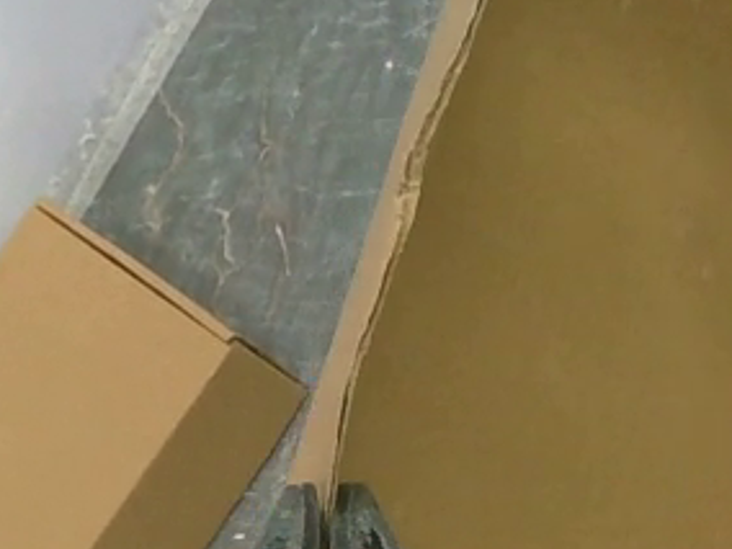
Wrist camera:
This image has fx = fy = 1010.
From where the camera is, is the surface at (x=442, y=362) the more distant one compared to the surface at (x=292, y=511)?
Yes
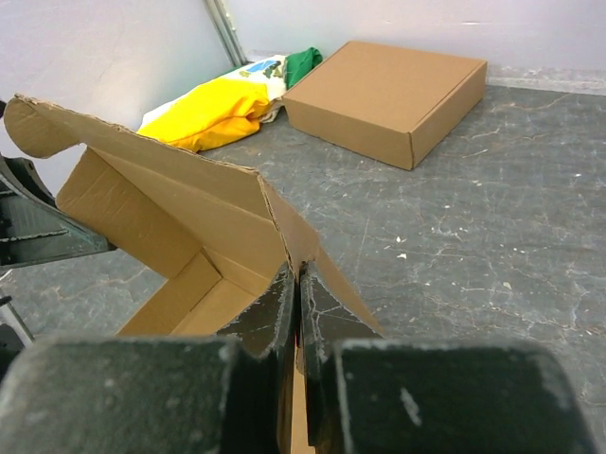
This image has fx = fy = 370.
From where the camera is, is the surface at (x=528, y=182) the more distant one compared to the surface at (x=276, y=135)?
No
